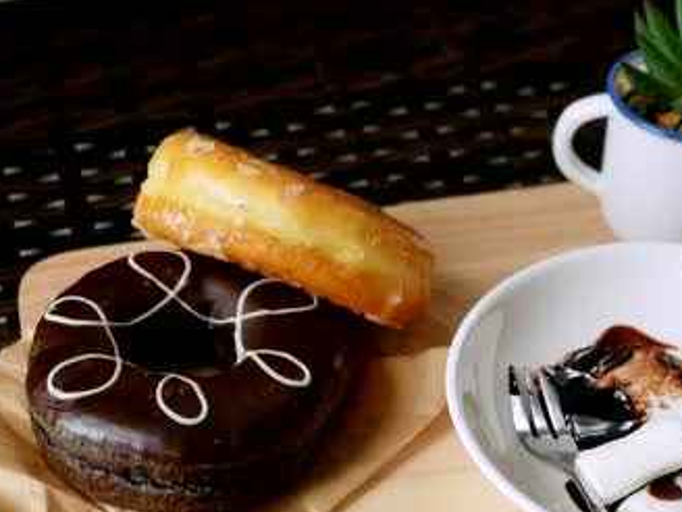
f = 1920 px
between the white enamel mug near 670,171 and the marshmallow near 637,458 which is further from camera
The white enamel mug

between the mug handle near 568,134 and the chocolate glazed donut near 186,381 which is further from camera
The mug handle

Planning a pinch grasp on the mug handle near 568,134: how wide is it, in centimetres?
About 1.9 cm

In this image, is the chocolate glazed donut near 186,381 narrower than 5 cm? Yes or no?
No

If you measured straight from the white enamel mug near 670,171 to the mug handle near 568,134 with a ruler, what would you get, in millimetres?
About 42 mm

